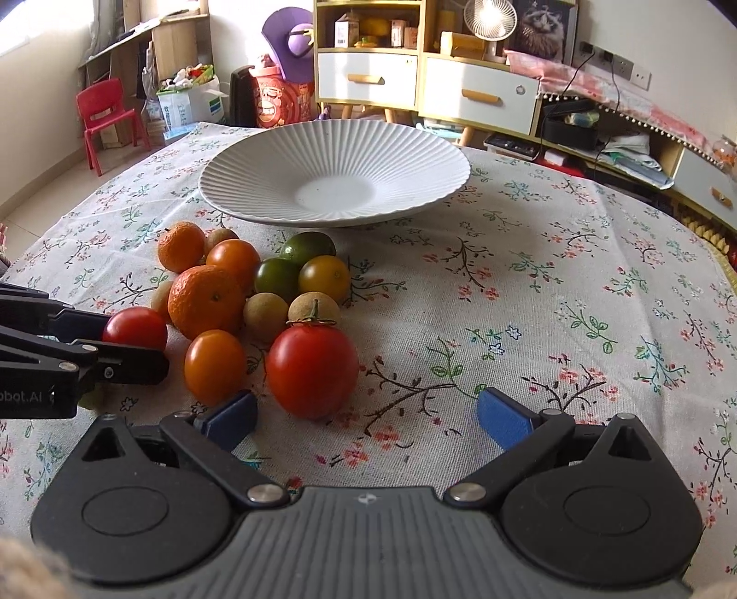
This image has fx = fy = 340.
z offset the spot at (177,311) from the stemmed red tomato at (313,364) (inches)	0.9
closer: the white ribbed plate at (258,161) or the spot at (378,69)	white ribbed plate at (258,161)
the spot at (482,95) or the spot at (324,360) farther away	spot at (482,95)
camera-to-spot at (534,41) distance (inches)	32.2
